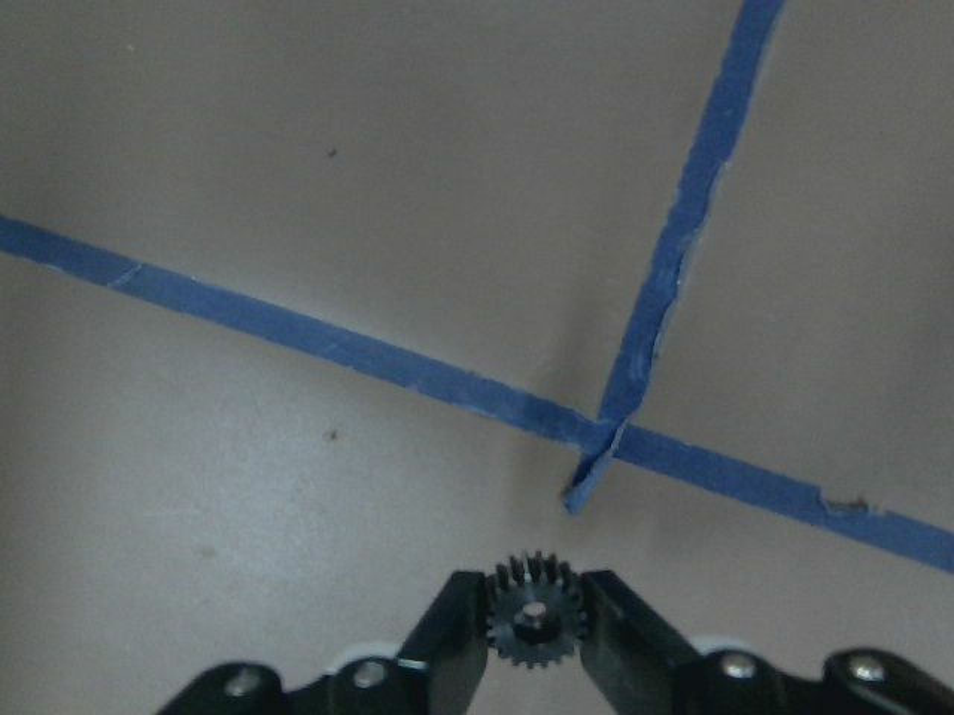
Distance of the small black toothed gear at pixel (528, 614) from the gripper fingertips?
1.5 cm
